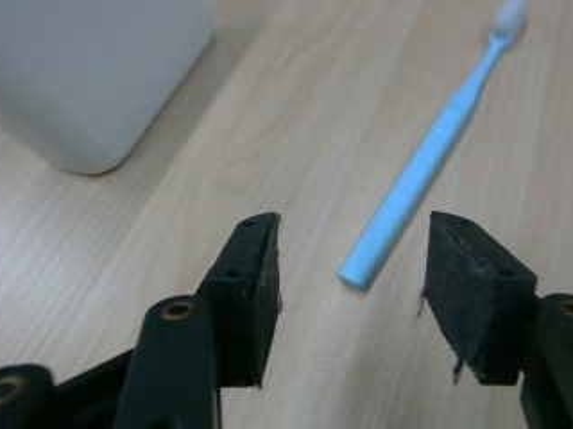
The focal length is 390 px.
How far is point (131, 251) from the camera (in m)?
0.200
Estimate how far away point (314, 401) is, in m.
0.143
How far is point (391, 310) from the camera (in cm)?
15.4
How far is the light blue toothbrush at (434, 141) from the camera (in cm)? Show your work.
Real size ≈ 1.4 cm
Edge pixels: (425, 136), (449, 151)
Size in the image = √((449 - 425)² + (151 - 136)²) = 28 px
Depth = focal length × real size / size in the image = 390 × 1.4 / 28 = 19.5 cm
